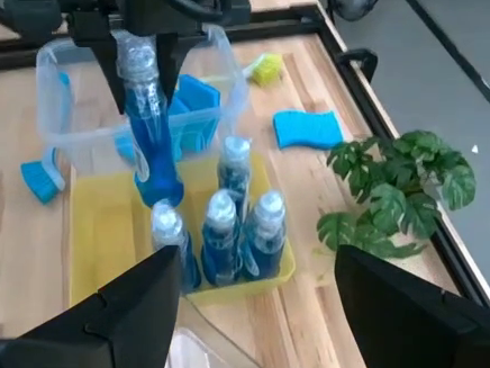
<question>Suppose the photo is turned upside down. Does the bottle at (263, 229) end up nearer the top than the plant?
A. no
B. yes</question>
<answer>B.</answer>
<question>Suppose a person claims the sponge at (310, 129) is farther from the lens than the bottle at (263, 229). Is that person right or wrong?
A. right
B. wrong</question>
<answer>A.</answer>
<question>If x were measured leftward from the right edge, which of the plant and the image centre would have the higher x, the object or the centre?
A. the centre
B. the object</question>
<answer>A.</answer>
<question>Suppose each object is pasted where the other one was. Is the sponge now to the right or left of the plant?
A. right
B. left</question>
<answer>A.</answer>
